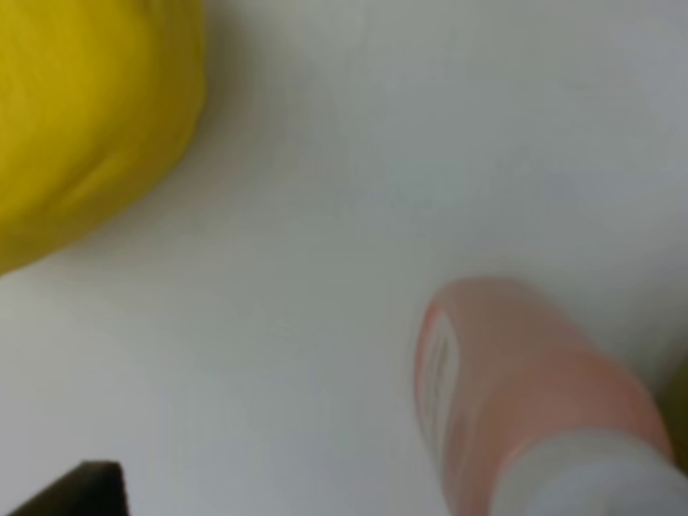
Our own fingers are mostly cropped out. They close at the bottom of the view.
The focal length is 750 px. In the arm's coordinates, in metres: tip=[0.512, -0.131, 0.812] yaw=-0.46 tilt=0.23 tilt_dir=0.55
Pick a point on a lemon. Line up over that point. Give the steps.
Lemon: at (76, 112)
Spot straight below the gripper: (364, 355)
Offset right in the picture ≈ -0.054 m
Offset up in the picture ≈ 0.060 m
Picture right, in the arm's axes = (cos(yaw), sin(yaw)) = (cos(-0.46), sin(-0.46)) = (0.896, -0.444)
Picture up, in the arm's axes = (-sin(yaw), cos(yaw)) = (0.444, 0.896)
Move = offset right × picture right + offset up × picture up = -0.054 × (0.896, -0.444) + 0.060 × (0.444, 0.896) = (-0.022, 0.078) m
Goal = tip + move = (0.512, -0.131) + (-0.022, 0.078) = (0.490, -0.053) m
Length of the move = √((-0.022)² + 0.078²) = 0.081 m
Lined up before moving (within 0.02 m)? 0.081 ≥ 0.02, so no
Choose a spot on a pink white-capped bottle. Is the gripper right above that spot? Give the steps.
Pink white-capped bottle: at (535, 435)
Spot straight below the gripper: (364, 355)
Offset right in the picture ≈ 0.017 m
Offset up in the picture ≈ 0.012 m (measured parallel to the ground, though from here the point appears below the landing spot)
Picture right, in the arm's axes = (cos(yaw), sin(yaw)) = (cos(-0.46), sin(-0.46)) = (0.896, -0.444)
Picture up, in the arm's axes = (-sin(yaw), cos(yaw)) = (0.444, 0.896)
Move = offset right × picture right + offset up × picture up = 0.017 × (0.896, -0.444) + 0.012 × (0.444, 0.896) = (0.021, 0.003) m
Goal = tip + move = (0.512, -0.131) + (0.021, 0.003) = (0.533, -0.128) m
Length of the move = √(0.021² + 0.003²) = 0.021 m
Lined up (within 0.02 m)? 0.021 ≥ 0.02, so no
